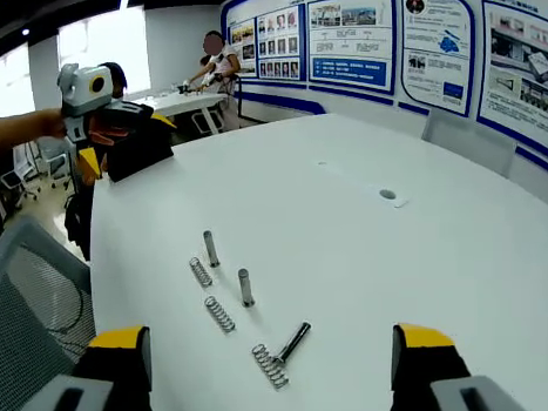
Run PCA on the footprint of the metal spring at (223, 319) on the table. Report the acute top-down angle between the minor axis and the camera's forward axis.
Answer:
approx. 50 deg
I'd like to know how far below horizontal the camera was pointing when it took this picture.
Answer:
approx. 32 deg
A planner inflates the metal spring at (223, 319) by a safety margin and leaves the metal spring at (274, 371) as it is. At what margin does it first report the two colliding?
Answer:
approx. 4 cm
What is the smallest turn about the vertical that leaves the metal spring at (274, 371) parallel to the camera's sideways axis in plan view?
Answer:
approx. 56 deg
